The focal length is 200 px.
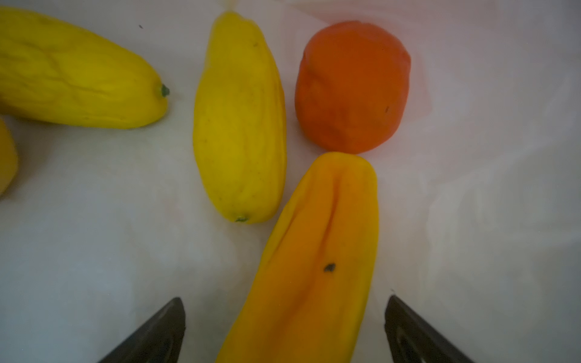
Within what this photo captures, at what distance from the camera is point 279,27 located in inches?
8.21

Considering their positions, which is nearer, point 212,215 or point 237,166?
point 237,166

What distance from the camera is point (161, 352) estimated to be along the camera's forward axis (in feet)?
0.250

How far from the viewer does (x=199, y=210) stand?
0.125m

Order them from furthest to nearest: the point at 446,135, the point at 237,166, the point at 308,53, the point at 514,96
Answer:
the point at 514,96
the point at 446,135
the point at 308,53
the point at 237,166

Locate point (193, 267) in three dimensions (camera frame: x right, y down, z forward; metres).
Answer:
(-0.051, 0.039, 0.113)

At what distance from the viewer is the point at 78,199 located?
0.374 ft

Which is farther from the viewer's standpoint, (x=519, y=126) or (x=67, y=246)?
(x=519, y=126)

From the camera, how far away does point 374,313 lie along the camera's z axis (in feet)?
0.402

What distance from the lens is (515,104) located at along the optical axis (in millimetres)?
211

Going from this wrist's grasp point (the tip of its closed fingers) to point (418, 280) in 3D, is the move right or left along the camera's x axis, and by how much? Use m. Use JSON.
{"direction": "right", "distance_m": 0.090}

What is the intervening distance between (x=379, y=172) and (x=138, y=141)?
0.174 metres

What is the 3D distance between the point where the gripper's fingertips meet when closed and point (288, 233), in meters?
0.033

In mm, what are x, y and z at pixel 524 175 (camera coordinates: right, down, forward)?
(214, -15, 181)

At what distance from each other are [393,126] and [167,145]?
14.7 cm

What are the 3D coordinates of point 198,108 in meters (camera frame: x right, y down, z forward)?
(-0.044, -0.040, 0.104)

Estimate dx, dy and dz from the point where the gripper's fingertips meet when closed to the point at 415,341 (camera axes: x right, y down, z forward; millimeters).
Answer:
(47, -2, -23)

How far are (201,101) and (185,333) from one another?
11.0cm

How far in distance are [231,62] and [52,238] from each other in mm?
127

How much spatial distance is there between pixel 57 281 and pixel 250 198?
0.333 ft

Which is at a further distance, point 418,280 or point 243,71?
point 418,280

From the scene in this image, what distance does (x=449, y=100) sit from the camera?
8.25 inches

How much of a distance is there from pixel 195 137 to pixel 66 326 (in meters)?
0.101

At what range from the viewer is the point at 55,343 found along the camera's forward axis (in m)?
0.091

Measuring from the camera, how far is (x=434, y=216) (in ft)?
0.508

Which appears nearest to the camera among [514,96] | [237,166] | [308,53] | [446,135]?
[237,166]

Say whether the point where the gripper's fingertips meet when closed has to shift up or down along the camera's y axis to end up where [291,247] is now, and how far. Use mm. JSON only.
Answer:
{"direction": "up", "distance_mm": 28}
